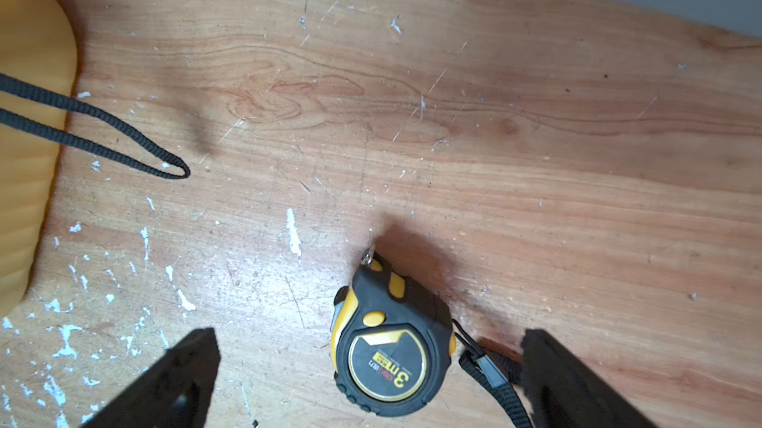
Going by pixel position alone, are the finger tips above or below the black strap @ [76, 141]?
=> Below.
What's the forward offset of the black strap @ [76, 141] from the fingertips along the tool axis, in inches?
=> Roughly 3.1 inches.
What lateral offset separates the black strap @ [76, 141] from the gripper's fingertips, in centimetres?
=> 14.7 centimetres left.
